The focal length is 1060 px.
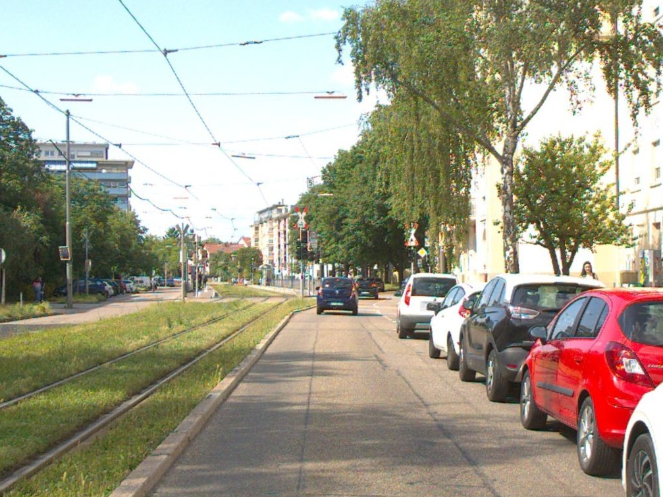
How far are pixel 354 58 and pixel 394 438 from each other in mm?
16605

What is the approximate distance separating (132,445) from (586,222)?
3420cm

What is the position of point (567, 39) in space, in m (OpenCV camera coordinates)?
(5.13, -4.33, 23.15)

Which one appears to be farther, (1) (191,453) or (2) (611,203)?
(2) (611,203)

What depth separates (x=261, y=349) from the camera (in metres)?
21.0

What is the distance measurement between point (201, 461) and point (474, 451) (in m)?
2.46

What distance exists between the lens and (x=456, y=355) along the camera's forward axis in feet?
59.1

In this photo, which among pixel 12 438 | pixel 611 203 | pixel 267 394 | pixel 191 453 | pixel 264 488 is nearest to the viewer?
pixel 264 488

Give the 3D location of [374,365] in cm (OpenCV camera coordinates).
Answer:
(76, 198, 1875)

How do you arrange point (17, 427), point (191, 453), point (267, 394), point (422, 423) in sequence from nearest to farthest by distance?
point (191, 453), point (17, 427), point (422, 423), point (267, 394)

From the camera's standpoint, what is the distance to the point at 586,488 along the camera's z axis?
7.84 metres

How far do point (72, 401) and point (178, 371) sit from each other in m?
5.22

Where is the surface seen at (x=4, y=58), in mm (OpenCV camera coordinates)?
(-6092, -3365, 19971)

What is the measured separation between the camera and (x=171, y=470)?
820cm

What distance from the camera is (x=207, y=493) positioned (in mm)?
7460

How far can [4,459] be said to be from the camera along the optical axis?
857 cm

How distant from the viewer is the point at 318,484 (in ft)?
25.4

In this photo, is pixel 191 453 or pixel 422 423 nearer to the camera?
pixel 191 453

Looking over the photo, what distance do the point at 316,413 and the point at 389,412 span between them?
0.85 meters

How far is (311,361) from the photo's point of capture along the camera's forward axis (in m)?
19.3

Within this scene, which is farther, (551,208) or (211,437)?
(551,208)

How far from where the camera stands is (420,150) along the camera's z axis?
38.3 meters

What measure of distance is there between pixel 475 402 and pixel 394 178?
2731 centimetres
